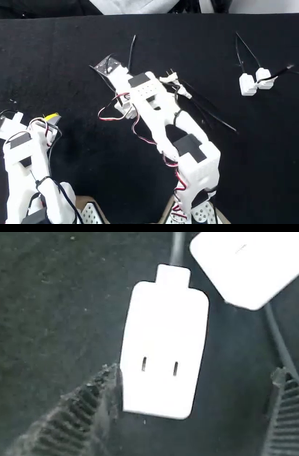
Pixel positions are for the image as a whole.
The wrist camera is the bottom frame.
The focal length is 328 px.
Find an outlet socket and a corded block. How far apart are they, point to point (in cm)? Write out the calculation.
Outlet socket: pixel (162, 353), depth ≈ 12.1 cm
Corded block: pixel (274, 233), depth ≈ 10.8 cm
Gap across the image ≈ 5.4 cm
Depth gap = 12.1 − 10.8 = 1.3 cm
Distance = √(gap across the image² + depth gap²) = √(5.4² + 1.3²) = 5.6 cm
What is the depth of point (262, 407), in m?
0.150
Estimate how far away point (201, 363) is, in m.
0.143
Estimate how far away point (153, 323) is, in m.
0.118
